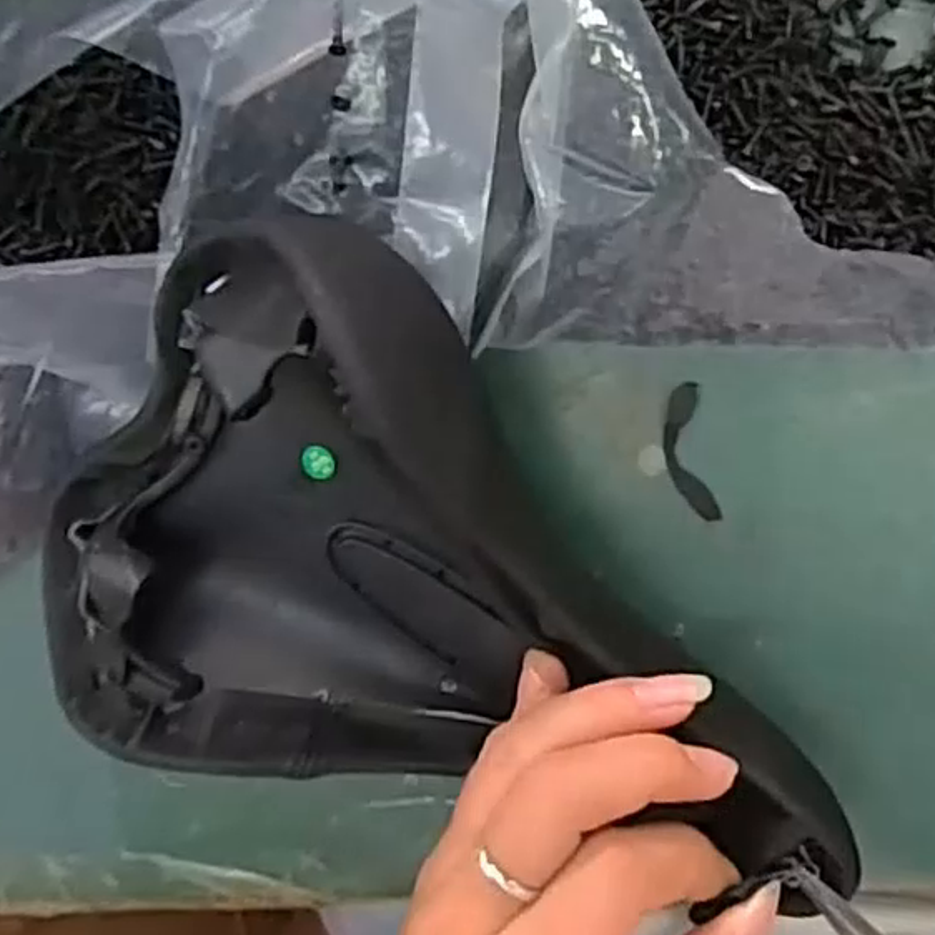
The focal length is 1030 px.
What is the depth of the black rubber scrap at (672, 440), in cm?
33.6
